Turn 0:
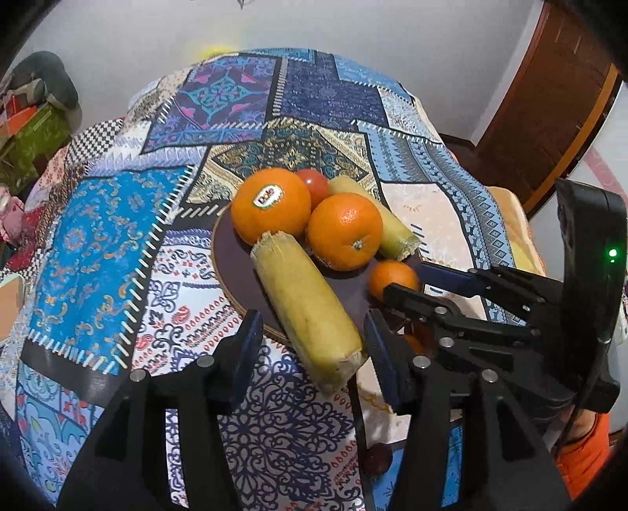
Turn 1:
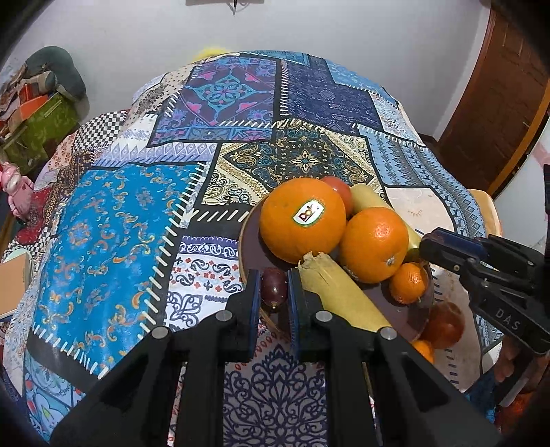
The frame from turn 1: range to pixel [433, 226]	221 millimetres.
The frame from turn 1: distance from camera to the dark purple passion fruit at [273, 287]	117 millimetres.
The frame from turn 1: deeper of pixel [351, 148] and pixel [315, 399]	Pixel [351, 148].
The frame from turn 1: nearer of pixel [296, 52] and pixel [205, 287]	Pixel [205, 287].
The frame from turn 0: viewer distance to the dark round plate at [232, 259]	184 millimetres.
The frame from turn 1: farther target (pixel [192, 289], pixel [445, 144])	Pixel [445, 144].
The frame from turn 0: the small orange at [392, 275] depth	171 millimetres.
